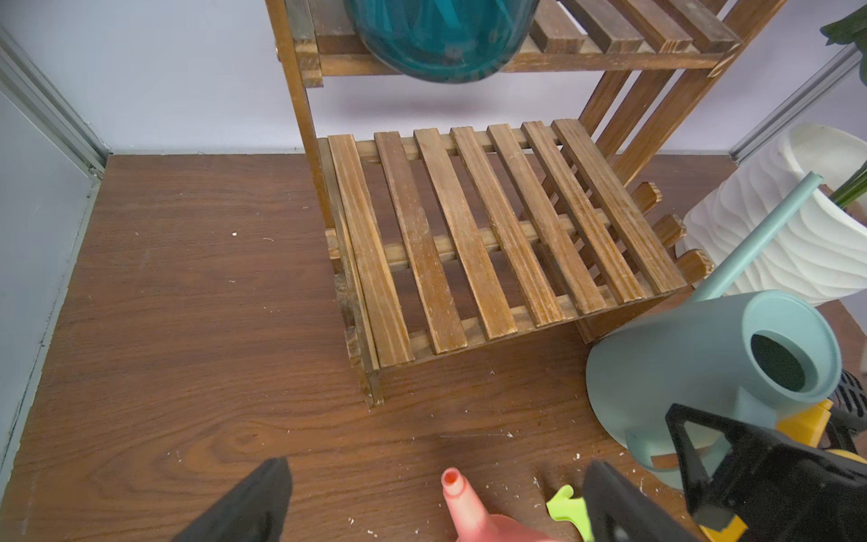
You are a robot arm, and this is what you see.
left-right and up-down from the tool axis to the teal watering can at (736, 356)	24 cm to the right, then 7 cm down
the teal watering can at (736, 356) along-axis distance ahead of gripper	12 cm
